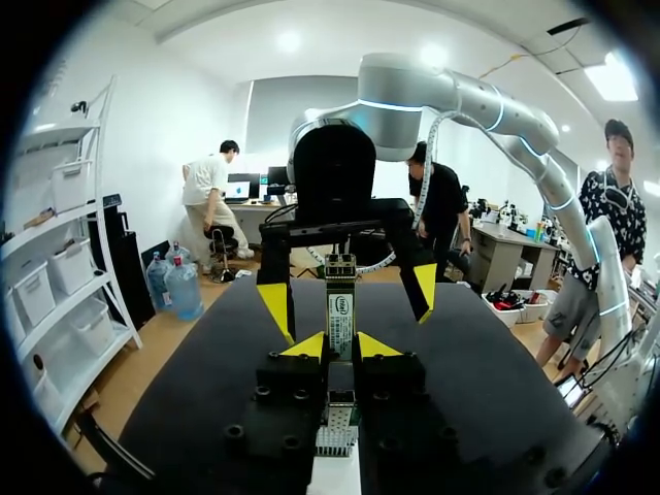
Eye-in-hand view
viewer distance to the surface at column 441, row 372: 11.4 inches
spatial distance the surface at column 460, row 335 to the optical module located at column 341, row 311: 15.0 inches
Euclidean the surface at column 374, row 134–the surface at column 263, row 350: 15.1 inches
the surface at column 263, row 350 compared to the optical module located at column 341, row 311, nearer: The optical module located at column 341, row 311
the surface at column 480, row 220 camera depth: 71.7 inches
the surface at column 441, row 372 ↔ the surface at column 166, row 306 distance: 78.3 inches
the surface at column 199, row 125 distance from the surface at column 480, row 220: 133.5 inches
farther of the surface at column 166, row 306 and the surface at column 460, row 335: The surface at column 166, row 306
